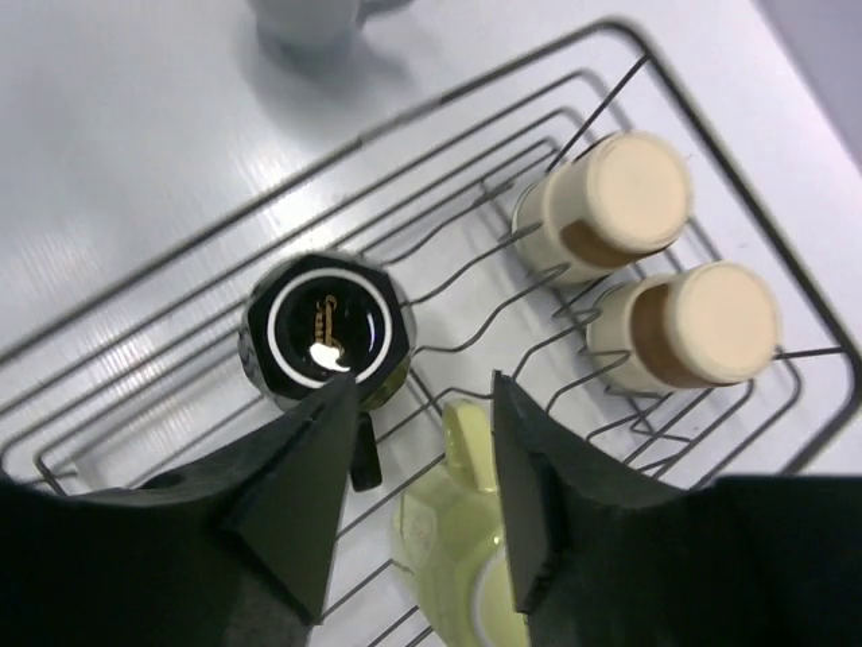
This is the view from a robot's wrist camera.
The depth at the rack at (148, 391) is 12.2 in.
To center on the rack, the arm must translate left.
